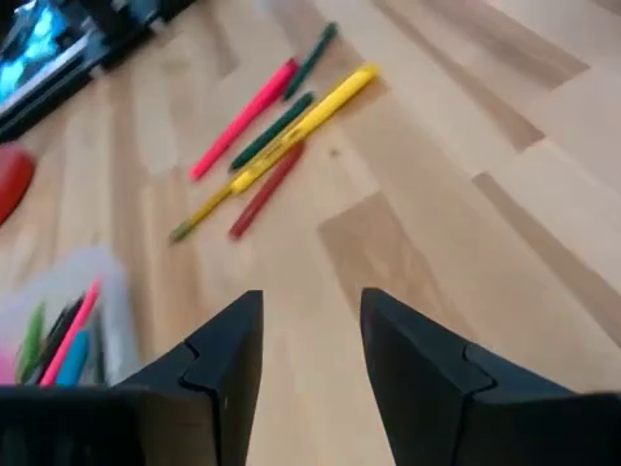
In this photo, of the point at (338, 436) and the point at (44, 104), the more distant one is the point at (44, 104).
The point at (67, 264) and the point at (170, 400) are 12.7in apart.
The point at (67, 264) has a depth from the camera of 12.2in.
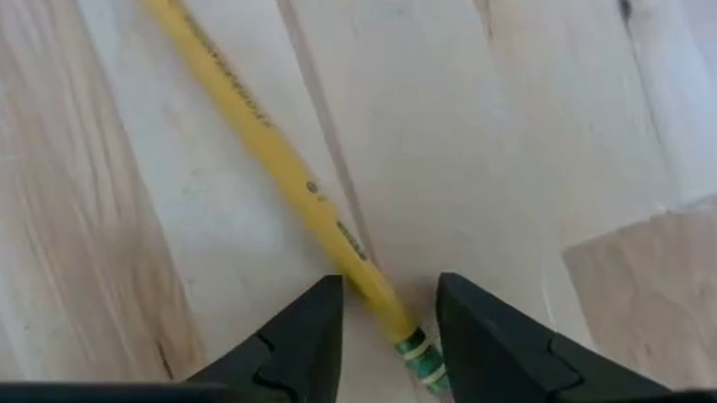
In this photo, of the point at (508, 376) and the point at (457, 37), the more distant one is the point at (457, 37).
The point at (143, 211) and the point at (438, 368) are 2.9in apart.
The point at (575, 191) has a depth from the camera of 4.3in.
